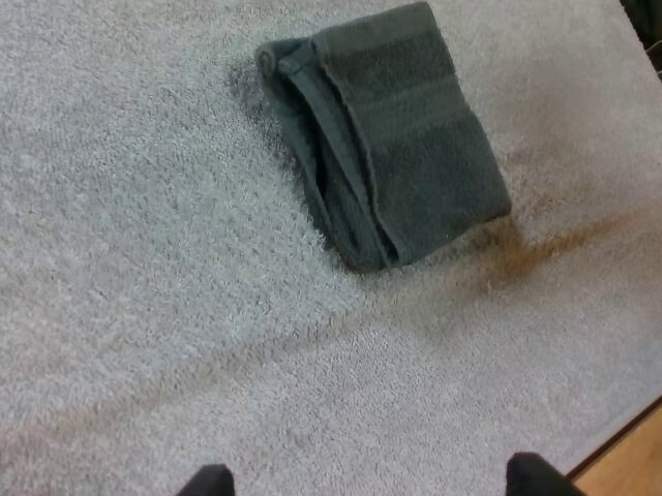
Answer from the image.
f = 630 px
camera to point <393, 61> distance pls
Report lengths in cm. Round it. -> 37 cm
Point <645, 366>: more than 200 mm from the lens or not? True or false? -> True
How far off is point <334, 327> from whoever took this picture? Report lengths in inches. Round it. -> 14 in
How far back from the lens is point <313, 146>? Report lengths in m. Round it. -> 0.35 m
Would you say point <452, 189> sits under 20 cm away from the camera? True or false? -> False
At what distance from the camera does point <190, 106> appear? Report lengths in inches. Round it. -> 14 in
